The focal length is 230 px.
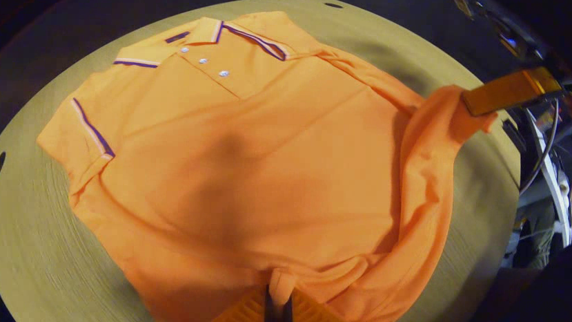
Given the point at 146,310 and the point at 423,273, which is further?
the point at 423,273

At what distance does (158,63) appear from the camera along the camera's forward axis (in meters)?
0.22

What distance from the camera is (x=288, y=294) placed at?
10.8cm

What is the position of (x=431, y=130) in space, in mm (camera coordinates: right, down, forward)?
(136, -39, 175)

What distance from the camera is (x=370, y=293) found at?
0.11 metres

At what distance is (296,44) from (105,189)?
27.7 centimetres

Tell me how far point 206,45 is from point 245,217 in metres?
0.27

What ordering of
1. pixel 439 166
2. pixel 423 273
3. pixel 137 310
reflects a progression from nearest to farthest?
pixel 137 310 → pixel 423 273 → pixel 439 166

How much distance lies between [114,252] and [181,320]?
71 millimetres

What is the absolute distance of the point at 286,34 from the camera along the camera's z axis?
10.66 inches

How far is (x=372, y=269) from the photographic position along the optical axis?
123 millimetres

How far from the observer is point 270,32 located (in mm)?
273

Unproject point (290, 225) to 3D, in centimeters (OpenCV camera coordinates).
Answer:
(0.3, 4.7, 13.5)

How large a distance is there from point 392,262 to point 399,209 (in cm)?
4.8

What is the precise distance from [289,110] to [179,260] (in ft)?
0.52

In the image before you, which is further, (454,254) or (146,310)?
(454,254)

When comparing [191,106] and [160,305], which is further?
[191,106]

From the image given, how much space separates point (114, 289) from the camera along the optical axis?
0.09 metres

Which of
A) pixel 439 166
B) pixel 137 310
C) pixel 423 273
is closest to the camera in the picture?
pixel 137 310

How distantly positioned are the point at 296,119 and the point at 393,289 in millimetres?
168

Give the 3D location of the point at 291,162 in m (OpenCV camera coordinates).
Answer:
(0.004, 0.001, 0.161)

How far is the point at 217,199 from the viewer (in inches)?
5.42

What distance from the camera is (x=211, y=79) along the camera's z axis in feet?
0.69
